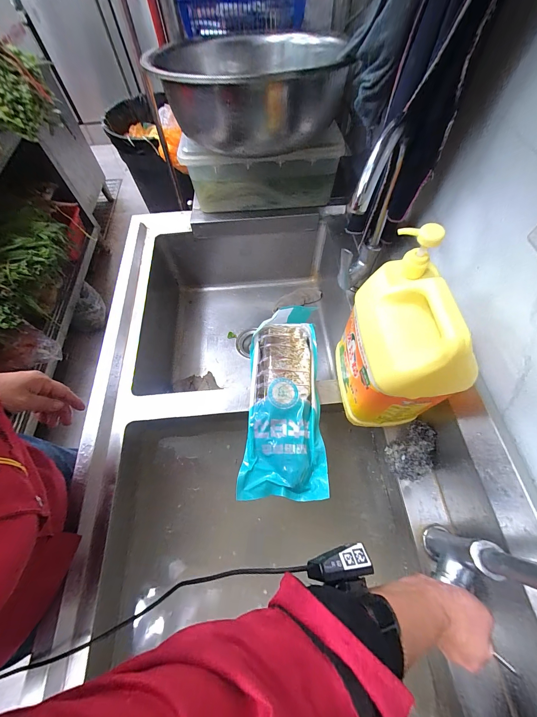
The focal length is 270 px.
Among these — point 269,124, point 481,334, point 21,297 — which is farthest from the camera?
point 21,297

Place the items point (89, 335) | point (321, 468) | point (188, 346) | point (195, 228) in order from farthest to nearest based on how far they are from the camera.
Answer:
1. point (89, 335)
2. point (188, 346)
3. point (195, 228)
4. point (321, 468)

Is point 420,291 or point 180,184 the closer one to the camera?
point 420,291

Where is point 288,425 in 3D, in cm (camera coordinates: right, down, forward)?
(3.7, 12.6, 51.0)

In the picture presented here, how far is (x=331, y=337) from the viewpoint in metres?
0.94

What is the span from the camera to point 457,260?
0.46m

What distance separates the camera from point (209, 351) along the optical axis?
2.974 feet

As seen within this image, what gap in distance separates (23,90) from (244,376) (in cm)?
144.0

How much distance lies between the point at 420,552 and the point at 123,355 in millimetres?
696

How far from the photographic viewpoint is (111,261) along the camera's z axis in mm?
1850

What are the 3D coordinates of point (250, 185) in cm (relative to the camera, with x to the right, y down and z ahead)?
(-5.1, -47.7, 74.6)

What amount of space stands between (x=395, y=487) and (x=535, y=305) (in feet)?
1.29

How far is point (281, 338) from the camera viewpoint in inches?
22.99

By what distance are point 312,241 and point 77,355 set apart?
145.6 cm

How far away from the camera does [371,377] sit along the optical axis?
38.6cm

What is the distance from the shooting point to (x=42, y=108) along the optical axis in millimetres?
1152

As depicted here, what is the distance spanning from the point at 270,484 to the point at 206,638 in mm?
281

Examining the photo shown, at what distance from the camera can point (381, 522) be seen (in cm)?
53.7

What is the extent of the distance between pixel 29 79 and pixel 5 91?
15.0 centimetres

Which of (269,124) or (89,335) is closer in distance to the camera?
(269,124)

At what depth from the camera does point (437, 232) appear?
0.32m

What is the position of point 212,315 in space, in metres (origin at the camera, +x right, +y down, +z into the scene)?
(-0.201, -0.155, 0.976)
